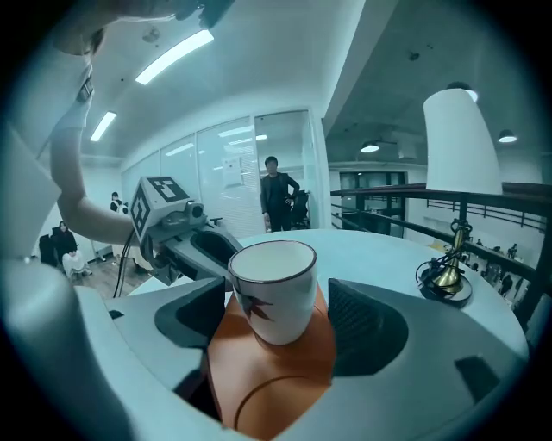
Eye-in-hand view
Q1. Is the surface at [210, 158] or is the surface at [381, 270] the farther one from the camera?
(a) the surface at [210, 158]
(b) the surface at [381, 270]
A1. (a) the surface at [210, 158]

Q2. Tell me the distance from the viewpoint to the surface at [392, 227].
(a) 4.15 metres
(b) 2.32 metres
(c) 0.72 metres
(d) 1.29 metres
A2. (a) 4.15 metres

Q3. For this image, determine the depth of the surface at [313, 189].
(a) 4.73 metres
(b) 0.45 metres
(c) 0.98 metres
(d) 2.15 metres
A3. (d) 2.15 metres

Q4. I'd like the distance from the camera to the surface at [380, 115].
(a) 2.32 metres
(b) 3.92 metres
(c) 6.63 metres
(d) 1.37 metres
A4. (a) 2.32 metres

Q5. camera to the surface at [247, 111] distance pls
(a) 0.84 metres
(b) 3.42 metres
(c) 1.70 metres
A5. (c) 1.70 metres

Q6. Please tell me the depth of the surface at [378, 156] as seen from the camera.
(a) 2.39 metres
(b) 3.46 metres
A6. (b) 3.46 metres

Q7. Please determine how far apart the surface at [210, 158] and the surface at [380, 115] are.
(a) 4.18 metres
(b) 11.58 metres
(c) 2.52 metres
(d) 6.96 metres
A7. (a) 4.18 metres

